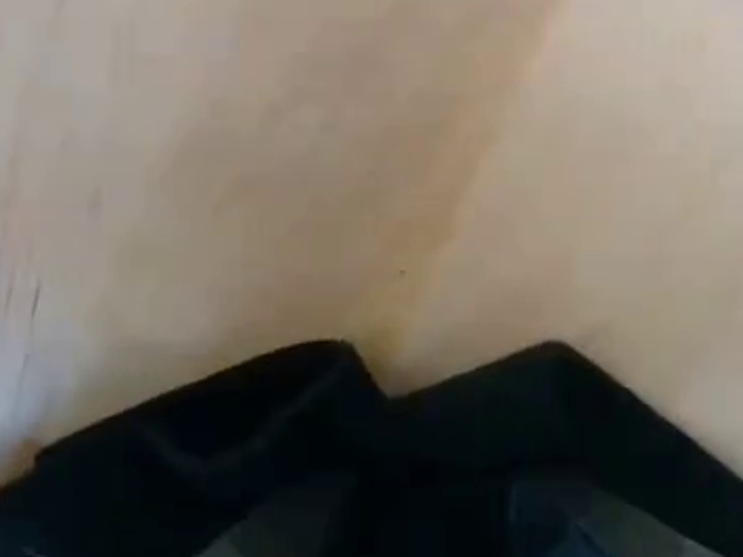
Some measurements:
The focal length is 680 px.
How far up or down in the gripper frame must the TCP shift to be aligned with the black garment near <333, 455>? Answer in a sentence. In the end effector frame, the vertical misalignment between the approach axis and the black garment near <333, 455> is 1.0 cm up.
The black garment near <333, 455> sideways from the fingers: how far? Answer in a sentence. The lateral move that lines the hand up with the black garment near <333, 455> is 1.7 cm to the left.
